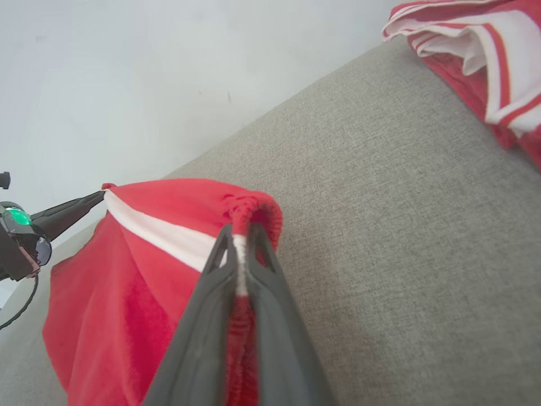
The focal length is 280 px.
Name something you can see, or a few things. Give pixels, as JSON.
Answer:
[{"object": "garment", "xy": [133, 294]}]

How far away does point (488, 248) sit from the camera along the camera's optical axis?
108mm

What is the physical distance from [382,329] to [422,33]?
0.190 meters

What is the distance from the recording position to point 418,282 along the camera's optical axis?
113mm

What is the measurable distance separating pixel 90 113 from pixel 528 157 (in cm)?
60.1

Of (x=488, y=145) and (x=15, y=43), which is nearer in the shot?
(x=488, y=145)

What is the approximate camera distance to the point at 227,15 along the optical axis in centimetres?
41.2

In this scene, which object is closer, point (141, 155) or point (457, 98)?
point (457, 98)

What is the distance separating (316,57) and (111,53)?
327 mm

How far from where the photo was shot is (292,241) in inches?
6.37

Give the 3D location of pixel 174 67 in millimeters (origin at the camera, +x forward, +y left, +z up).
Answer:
(454, 157, 221)

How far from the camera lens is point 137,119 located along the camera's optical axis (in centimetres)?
50.8

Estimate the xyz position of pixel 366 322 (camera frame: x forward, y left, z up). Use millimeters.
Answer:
(113, -40, -50)

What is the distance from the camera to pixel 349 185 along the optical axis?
6.61 inches

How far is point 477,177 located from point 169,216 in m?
0.163

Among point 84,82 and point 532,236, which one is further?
point 84,82

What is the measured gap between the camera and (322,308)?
12.7 cm

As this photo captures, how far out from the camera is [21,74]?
452 mm
